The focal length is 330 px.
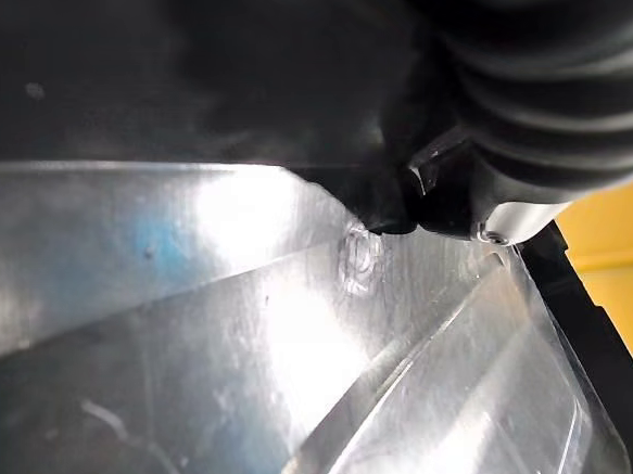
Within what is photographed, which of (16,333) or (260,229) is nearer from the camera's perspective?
(16,333)

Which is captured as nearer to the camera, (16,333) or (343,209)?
(16,333)

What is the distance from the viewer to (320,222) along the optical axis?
7.8 cm

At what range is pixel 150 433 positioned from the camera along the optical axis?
4.5 cm

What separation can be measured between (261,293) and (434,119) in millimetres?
52

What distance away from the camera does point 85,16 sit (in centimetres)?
3.7

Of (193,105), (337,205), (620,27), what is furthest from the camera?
(337,205)

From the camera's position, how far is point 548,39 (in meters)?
0.034

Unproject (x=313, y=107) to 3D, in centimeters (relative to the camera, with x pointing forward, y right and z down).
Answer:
(6.1, -0.1, -2.4)

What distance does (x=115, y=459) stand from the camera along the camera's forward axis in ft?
0.138

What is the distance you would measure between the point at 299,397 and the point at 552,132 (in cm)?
6.0

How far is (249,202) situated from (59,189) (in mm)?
29

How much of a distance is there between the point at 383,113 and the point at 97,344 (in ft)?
0.207

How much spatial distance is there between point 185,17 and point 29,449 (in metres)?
0.055

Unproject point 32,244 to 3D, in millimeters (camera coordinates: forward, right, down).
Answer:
(41, -36, 1)

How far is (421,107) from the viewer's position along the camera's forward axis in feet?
0.219

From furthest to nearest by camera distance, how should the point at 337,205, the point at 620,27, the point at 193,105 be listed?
the point at 337,205
the point at 193,105
the point at 620,27

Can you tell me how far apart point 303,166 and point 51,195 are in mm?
47

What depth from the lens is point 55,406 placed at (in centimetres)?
3.9

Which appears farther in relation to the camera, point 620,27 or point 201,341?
point 201,341

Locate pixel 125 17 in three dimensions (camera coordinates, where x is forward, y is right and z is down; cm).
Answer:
(3.9, -2.3, -2.6)

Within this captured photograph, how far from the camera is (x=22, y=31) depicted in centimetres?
3.5

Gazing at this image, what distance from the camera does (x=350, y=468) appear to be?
0.223 feet
